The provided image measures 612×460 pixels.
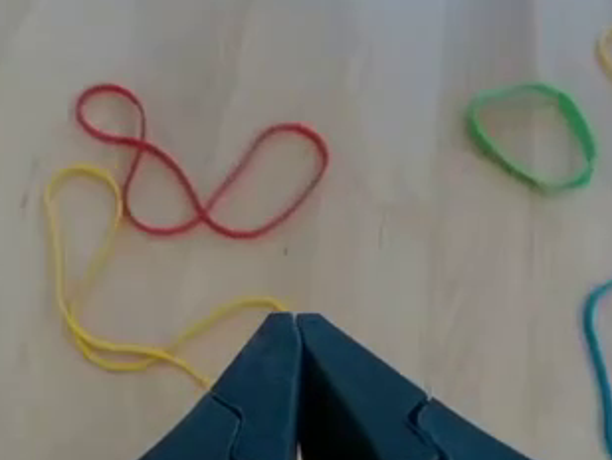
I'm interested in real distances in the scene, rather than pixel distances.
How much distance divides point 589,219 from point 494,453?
26.1 centimetres

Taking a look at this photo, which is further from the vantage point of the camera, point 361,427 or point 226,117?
point 226,117

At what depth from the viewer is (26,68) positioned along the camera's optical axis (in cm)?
24.9

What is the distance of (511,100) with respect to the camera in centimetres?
31.6

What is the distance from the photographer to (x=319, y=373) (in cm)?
8.4

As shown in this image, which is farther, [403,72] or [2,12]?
[403,72]

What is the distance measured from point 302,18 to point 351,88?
4.1cm

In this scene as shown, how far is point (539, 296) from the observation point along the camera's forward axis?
0.913 feet

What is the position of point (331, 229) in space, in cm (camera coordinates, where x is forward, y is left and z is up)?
(26.2, -0.9, 0.0)

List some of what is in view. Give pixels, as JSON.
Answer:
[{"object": "yellow band", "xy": [74, 324]}]

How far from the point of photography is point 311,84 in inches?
11.29

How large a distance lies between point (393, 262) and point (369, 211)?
0.076 ft

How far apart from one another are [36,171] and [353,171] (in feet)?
0.423

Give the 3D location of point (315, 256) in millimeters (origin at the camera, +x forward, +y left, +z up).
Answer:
(255, -3, -11)

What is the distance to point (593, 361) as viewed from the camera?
0.274m

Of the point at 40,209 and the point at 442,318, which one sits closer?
the point at 40,209

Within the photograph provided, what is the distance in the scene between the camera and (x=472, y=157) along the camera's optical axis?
29.6 centimetres

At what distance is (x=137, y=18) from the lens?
0.897ft
